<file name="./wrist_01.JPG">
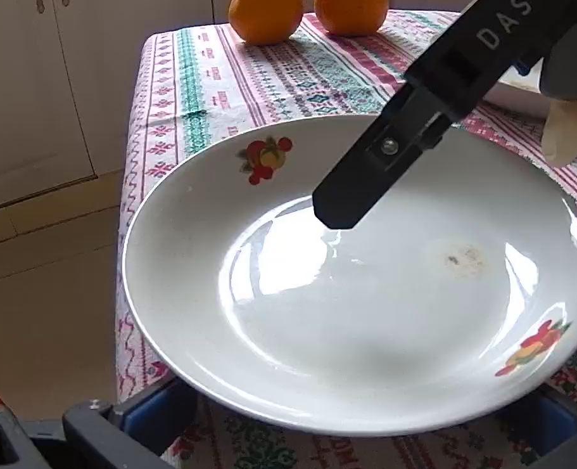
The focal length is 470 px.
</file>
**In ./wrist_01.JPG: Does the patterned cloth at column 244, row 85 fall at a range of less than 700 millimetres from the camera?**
Yes

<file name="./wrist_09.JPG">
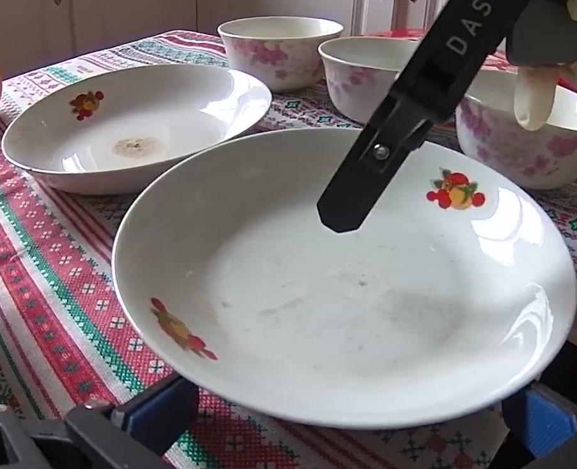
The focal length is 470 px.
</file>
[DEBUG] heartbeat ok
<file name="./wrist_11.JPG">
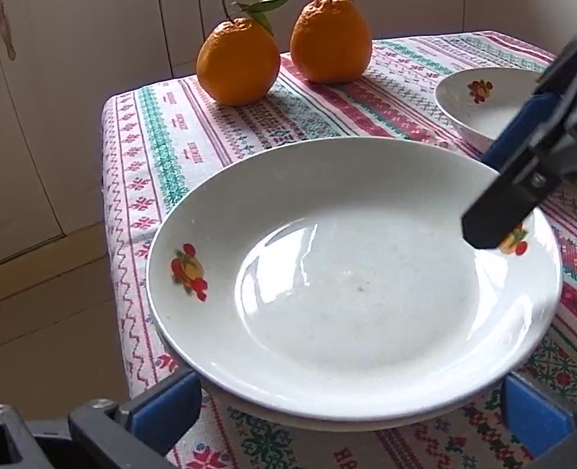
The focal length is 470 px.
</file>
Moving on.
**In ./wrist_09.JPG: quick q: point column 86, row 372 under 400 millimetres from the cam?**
Yes

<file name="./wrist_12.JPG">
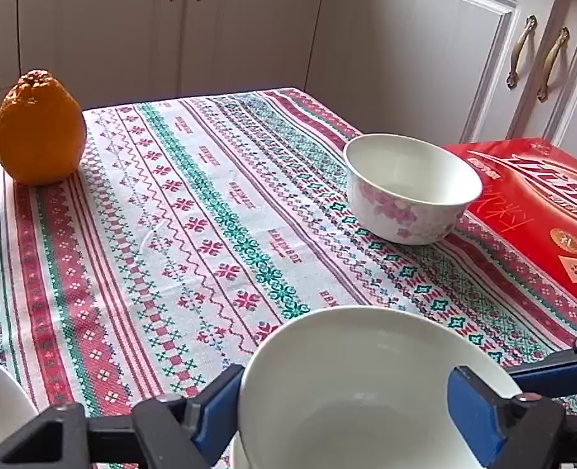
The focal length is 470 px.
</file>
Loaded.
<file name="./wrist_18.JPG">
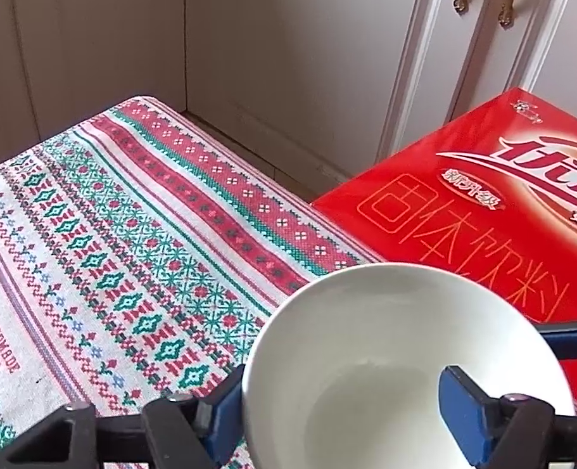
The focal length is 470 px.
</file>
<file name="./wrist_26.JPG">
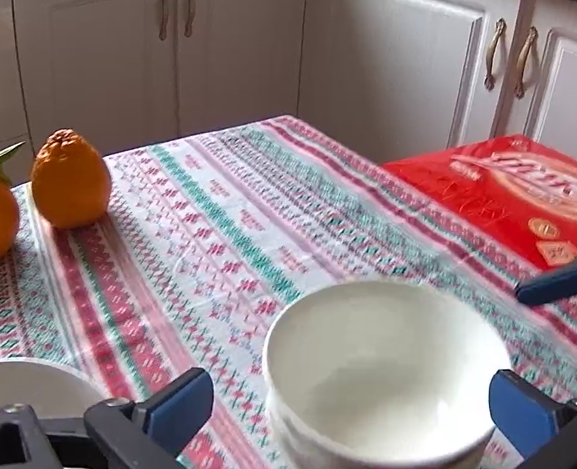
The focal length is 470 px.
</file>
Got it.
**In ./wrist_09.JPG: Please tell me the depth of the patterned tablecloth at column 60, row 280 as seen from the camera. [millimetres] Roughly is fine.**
201 millimetres

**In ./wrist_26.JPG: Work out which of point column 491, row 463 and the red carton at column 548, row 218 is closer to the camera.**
Point column 491, row 463

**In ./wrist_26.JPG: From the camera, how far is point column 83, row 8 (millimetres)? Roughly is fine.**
861 millimetres

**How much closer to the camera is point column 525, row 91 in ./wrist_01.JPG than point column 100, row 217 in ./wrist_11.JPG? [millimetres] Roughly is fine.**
838 millimetres

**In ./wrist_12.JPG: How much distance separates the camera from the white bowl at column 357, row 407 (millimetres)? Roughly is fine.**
175 millimetres

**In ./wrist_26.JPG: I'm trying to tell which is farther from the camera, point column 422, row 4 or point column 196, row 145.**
Point column 422, row 4

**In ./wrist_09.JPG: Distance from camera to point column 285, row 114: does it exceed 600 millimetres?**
No

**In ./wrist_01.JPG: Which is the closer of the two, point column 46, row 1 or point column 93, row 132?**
Point column 46, row 1

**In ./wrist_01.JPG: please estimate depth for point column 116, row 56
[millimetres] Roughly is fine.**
1011 millimetres

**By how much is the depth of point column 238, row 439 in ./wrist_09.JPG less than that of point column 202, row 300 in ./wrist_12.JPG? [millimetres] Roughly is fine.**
141 millimetres

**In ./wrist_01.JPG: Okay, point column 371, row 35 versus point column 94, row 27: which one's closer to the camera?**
Point column 371, row 35

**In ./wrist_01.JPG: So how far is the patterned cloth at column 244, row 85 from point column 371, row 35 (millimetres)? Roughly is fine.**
197 millimetres

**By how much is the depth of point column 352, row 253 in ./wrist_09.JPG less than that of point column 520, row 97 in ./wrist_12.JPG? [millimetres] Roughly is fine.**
546 millimetres

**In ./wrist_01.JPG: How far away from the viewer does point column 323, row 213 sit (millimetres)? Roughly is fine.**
159 millimetres

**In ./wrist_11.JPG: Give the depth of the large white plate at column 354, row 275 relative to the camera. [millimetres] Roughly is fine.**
209 millimetres

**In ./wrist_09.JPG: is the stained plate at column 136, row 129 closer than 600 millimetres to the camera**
Yes

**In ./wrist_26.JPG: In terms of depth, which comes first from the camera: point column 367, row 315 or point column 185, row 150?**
Point column 367, row 315

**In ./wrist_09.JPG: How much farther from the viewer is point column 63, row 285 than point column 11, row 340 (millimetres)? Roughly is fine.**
27 millimetres

